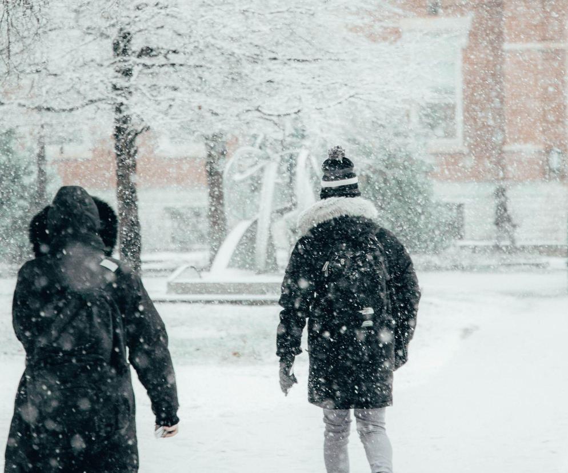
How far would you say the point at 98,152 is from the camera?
41721 mm

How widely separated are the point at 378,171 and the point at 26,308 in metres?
31.1

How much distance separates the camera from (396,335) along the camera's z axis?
754 centimetres

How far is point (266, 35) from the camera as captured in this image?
18365mm

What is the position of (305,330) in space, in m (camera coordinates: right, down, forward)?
(0.29, 1.25, 21.61)

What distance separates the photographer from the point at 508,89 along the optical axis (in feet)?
138

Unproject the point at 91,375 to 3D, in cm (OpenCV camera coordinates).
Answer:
(-64, 46, 537)

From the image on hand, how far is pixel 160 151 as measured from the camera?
133 feet

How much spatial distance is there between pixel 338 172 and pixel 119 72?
10320mm

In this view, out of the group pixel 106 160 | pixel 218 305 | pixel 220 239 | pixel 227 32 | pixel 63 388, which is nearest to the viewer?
pixel 63 388

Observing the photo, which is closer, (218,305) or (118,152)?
(118,152)

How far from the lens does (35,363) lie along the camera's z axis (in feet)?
17.9

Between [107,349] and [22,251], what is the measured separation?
101 feet

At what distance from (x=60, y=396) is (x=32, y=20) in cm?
1182

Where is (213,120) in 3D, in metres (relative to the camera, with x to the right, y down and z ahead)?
(-0.80, -1.31, 18.31)

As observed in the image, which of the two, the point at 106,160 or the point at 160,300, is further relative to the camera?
the point at 106,160

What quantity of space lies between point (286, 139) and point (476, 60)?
21318mm

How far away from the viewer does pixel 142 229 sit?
41.0m

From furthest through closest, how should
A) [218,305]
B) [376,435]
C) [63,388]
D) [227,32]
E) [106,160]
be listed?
[106,160] → [218,305] → [227,32] → [376,435] → [63,388]

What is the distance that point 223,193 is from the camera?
33104mm

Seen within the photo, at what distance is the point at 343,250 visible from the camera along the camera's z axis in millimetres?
7297

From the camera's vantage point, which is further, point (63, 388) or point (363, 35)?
point (363, 35)

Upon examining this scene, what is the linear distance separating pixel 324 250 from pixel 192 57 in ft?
35.0
